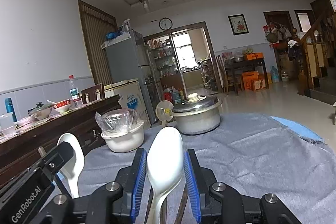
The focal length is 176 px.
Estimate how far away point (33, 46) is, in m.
1.493
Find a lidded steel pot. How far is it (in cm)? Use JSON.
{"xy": [195, 114], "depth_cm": 62.6}
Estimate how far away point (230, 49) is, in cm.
440.6
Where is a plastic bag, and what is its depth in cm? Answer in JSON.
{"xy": [122, 131], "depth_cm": 63.1}
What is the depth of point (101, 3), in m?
3.086
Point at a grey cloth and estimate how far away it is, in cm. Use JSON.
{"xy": [259, 163], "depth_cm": 35.9}
